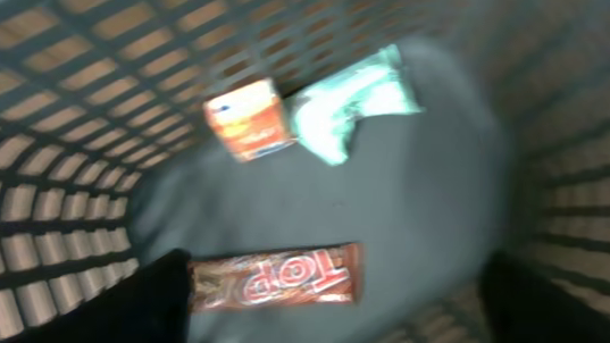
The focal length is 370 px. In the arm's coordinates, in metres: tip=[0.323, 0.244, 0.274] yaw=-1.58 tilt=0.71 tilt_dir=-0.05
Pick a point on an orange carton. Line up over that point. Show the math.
Orange carton: at (244, 122)
Going straight down, the gripper lands at: (324, 245)
Error right in the image ≈ -0.066 m
Error up in the image ≈ 0.097 m
Image right, in the arm's axes = (cos(yaw), sin(yaw)) = (cos(-1.58), sin(-1.58)) = (-0.009, -1.000)
Image up, in the arm's axes = (-sin(yaw), cos(yaw)) = (1.000, -0.009)
Move = error right × image right + error up × image up = -0.066 × (-0.009, -1.000) + 0.097 × (1.000, -0.009) = (0.098, 0.065) m
Target = tip + move = (0.323, 0.244) + (0.098, 0.065) = (0.421, 0.309) m
Distance to move = √(0.098² + 0.065²) = 0.118 m
Lined up before moving (within 0.02 m)? 0.118 ≥ 0.02, so no
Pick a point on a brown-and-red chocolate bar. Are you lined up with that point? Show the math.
Brown-and-red chocolate bar: at (277, 277)
Going straight down, the gripper lands at: (324, 245)
Error right in the image ≈ -0.041 m
Error up in the image ≈ -0.026 m
Image right, in the arm's axes = (cos(yaw), sin(yaw)) = (cos(-1.58), sin(-1.58)) = (-0.009, -1.000)
Image up, in the arm's axes = (-sin(yaw), cos(yaw)) = (1.000, -0.009)
Move = error right × image right + error up × image up = -0.041 × (-0.009, -1.000) + (-0.026) × (1.000, -0.009) = (-0.026, 0.041) m
Target = tip + move = (0.323, 0.244) + (-0.026, 0.041) = (0.297, 0.285) m
Distance to move = √((-0.026)² + 0.041²) = 0.049 m
Lined up (within 0.02 m)? 0.049 ≥ 0.02, so no
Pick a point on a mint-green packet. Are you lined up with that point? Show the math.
Mint-green packet: at (350, 105)
Going straight down, the gripper lands at: (324, 245)
Error right in the image ≈ 0.021 m
Error up in the image ≈ 0.122 m
Image right, in the arm's axes = (cos(yaw), sin(yaw)) = (cos(-1.58), sin(-1.58)) = (-0.009, -1.000)
Image up, in the arm's axes = (-sin(yaw), cos(yaw)) = (1.000, -0.009)
Move = error right × image right + error up × image up = 0.021 × (-0.009, -1.000) + 0.122 × (1.000, -0.009) = (0.122, -0.022) m
Target = tip + move = (0.323, 0.244) + (0.122, -0.022) = (0.445, 0.222) m
Distance to move = √(0.122² + (-0.022)²) = 0.124 m
Lined up (within 0.02 m)? 0.124 ≥ 0.02, so no
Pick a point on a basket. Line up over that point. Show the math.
Basket: at (61, 105)
Going straight down, the gripper lands at: (324, 245)
Error right in the image ≈ -0.161 m
Error up in the image ≈ 0.084 m
Image right, in the arm's axes = (cos(yaw), sin(yaw)) = (cos(-1.58), sin(-1.58)) = (-0.009, -1.000)
Image up, in the arm's axes = (-sin(yaw), cos(yaw)) = (1.000, -0.009)
Move = error right × image right + error up × image up = -0.161 × (-0.009, -1.000) + 0.084 × (1.000, -0.009) = (0.085, 0.160) m
Target = tip + move = (0.323, 0.244) + (0.085, 0.160) = (0.408, 0.404) m
Distance to move = √(0.085² + 0.160²) = 0.181 m
Lined up before moving (within 0.02 m)? 0.181 ≥ 0.02, so no
